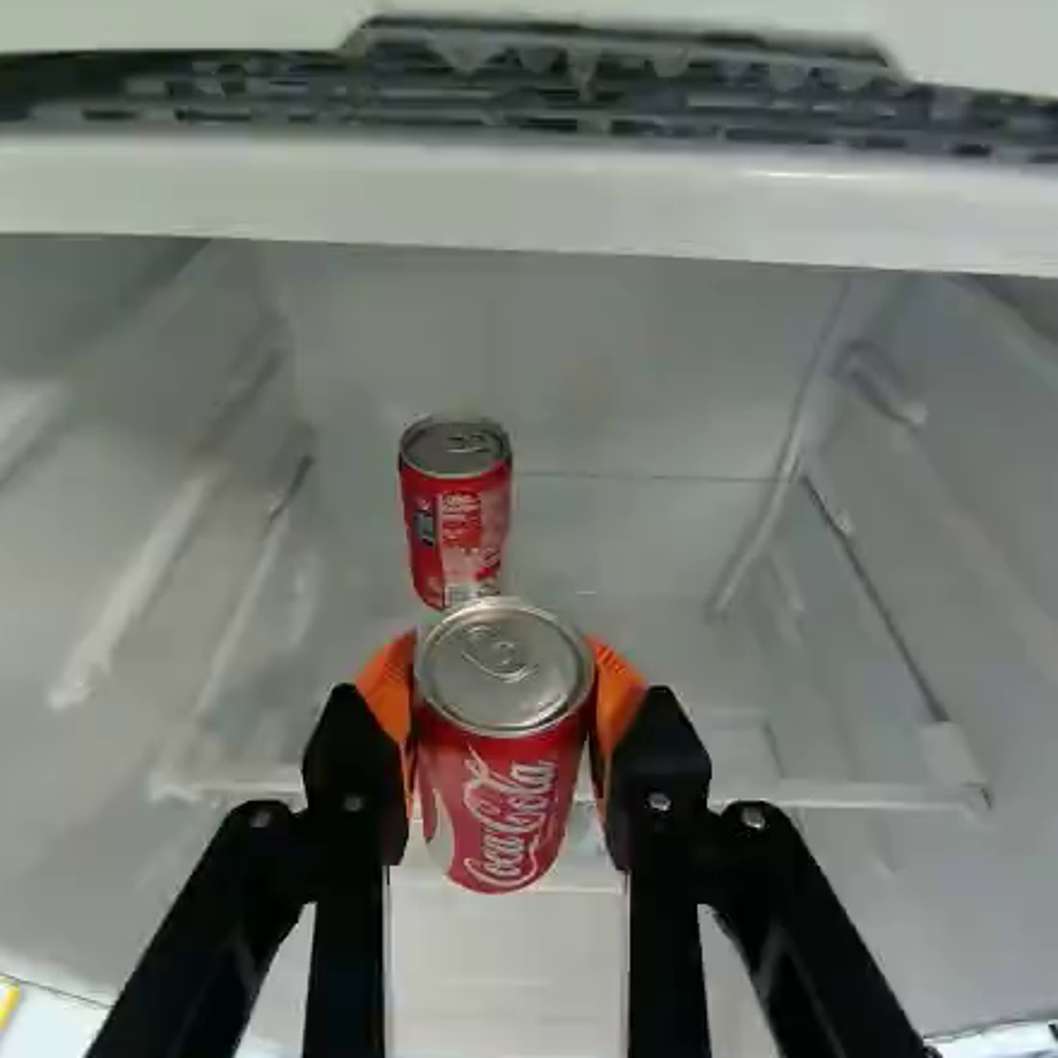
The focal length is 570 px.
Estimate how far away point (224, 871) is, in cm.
11.0
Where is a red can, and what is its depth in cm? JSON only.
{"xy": [498, 669], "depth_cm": 15.2}
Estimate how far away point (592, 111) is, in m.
0.097
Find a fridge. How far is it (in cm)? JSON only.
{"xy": [847, 325], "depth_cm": 37.0}
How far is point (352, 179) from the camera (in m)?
0.100
